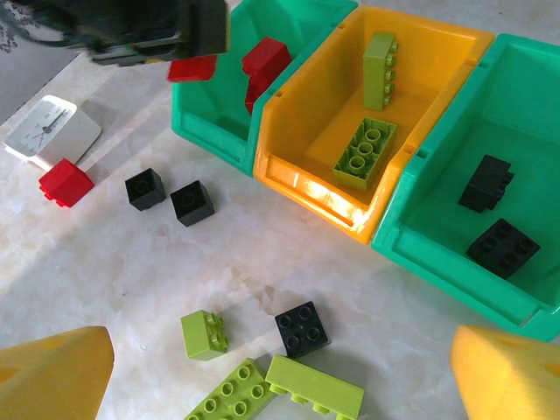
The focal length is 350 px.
| point (x=302, y=320) vs point (x=514, y=325) nearer | point (x=514, y=325) |
| point (x=386, y=127)/the lime bricks seen at (x=288, y=388) farther from lens | point (x=386, y=127) |
| point (x=538, y=185) distance from viewpoint (inches) | 11 |
| range to point (x=529, y=178) (inches) | 11 |
| the lime bricks seen at (x=288, y=388) to point (x=538, y=185) dist (inches) | 10 |
| straight-line distance point (x=194, y=200) to point (x=126, y=214) (inches) | 4 |
| point (x=126, y=214) camera distance (inches) | 15 |
